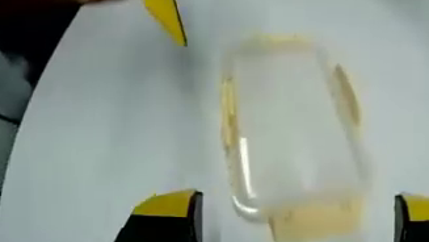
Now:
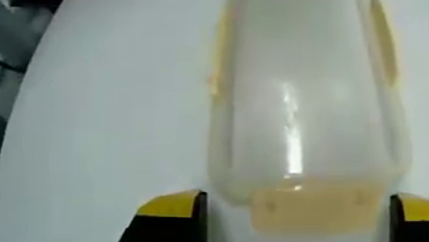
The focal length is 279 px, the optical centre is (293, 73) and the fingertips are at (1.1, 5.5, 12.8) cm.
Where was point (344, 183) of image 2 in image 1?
[329, 195]
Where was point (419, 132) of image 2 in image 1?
[379, 158]
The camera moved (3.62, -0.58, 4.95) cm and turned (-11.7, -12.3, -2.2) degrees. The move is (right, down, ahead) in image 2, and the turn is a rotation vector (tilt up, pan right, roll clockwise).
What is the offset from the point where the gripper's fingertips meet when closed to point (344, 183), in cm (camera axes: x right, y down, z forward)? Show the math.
In image 1: (329, 195)
Lens distortion: too large to triangulate
Depth ~ 13.6 cm
Right of the camera ~ 2.7 cm
Down from the camera ~ 5.7 cm
From the fingertips = (right, down, depth) - fingertips = (2.7, 5.7, 13.6) - (1.1, 5.5, 12.8) = (1.6, 0.2, 0.8) cm
Is that point where the fingertips would close? maybe
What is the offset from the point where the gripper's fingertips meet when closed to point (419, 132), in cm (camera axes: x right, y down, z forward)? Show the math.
In image 1: (379, 158)
Lens distortion: too large to triangulate
Depth ~ 15.1 cm
Right of the camera ~ 7.5 cm
Down from the camera ~ 3.5 cm
From the fingertips = (right, down, depth) - fingertips = (7.5, 3.5, 15.1) - (1.1, 5.5, 12.8) = (6.4, -2.0, 2.3) cm
Is that point where the fingertips would close? no
